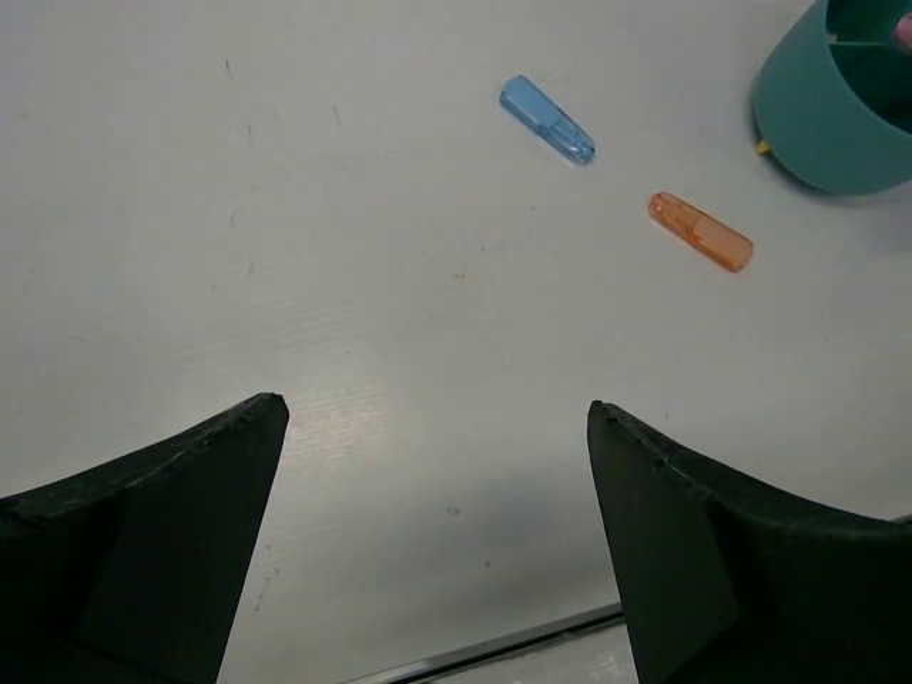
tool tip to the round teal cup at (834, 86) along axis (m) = 0.281
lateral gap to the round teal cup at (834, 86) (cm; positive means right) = +25.0
